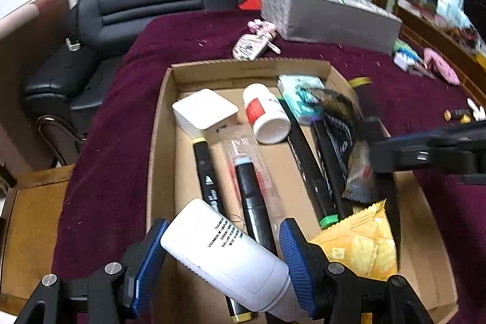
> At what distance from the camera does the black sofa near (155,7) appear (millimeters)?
The camera is separated from the black sofa near (155,7) by 1026 millimeters.
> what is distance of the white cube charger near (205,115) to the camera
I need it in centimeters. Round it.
Seen from the camera, the white cube charger near (205,115) lies at a depth of 20 centimeters.
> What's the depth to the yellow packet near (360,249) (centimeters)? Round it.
In camera coordinates, the yellow packet near (360,249) has a depth of 10 centimeters.
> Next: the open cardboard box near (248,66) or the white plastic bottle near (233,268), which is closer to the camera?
Measured from the camera, the closer of the open cardboard box near (248,66) and the white plastic bottle near (233,268) is the white plastic bottle.
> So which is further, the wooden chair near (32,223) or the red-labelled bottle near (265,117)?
Of the wooden chair near (32,223) and the red-labelled bottle near (265,117), the one with the larger depth is the wooden chair.
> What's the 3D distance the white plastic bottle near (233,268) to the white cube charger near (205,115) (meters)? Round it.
Going straight from the white plastic bottle near (233,268) to the white cube charger near (205,115) covers 0.14 meters.
